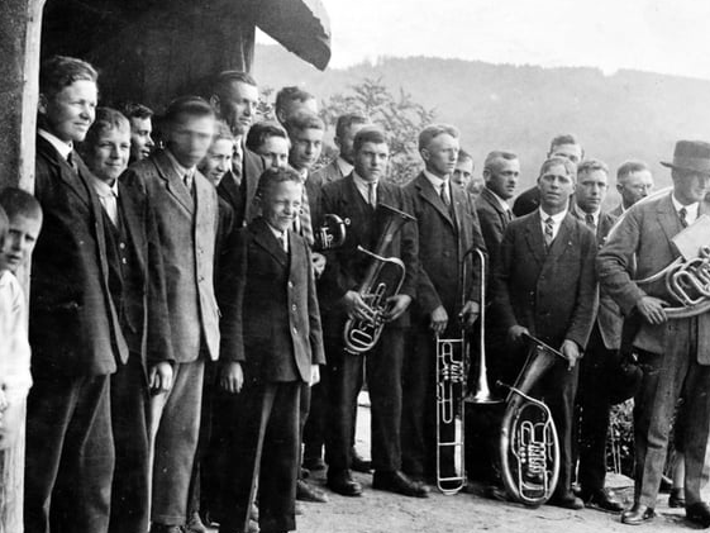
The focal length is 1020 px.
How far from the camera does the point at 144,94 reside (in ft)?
21.8

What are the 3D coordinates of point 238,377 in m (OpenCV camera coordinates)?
(-0.55, 0.53, 4.83)

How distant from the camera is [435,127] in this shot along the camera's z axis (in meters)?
6.88

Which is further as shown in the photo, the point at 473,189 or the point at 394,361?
the point at 473,189

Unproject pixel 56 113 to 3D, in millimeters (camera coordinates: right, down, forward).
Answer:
(-1176, -603, 3960)

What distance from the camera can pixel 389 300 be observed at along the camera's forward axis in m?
6.49

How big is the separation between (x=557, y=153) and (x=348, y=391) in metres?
2.42

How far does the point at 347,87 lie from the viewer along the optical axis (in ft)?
37.8

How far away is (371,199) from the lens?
6.61 m

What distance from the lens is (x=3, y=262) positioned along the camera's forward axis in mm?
3459

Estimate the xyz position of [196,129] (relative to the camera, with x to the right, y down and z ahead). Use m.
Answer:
(-0.72, -0.63, 4.64)

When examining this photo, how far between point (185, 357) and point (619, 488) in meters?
4.22

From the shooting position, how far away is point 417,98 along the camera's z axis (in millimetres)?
11374

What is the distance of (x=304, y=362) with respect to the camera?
4.95m

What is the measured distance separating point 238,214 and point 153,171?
816mm

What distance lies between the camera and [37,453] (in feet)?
12.6

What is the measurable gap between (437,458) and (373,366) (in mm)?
800

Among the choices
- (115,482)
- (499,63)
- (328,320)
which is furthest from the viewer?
(499,63)

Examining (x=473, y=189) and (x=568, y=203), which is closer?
(x=568, y=203)

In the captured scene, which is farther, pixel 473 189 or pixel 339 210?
pixel 473 189

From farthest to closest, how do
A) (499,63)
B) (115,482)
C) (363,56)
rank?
(499,63), (363,56), (115,482)

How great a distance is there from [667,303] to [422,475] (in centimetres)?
192

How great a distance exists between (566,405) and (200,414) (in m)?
2.65
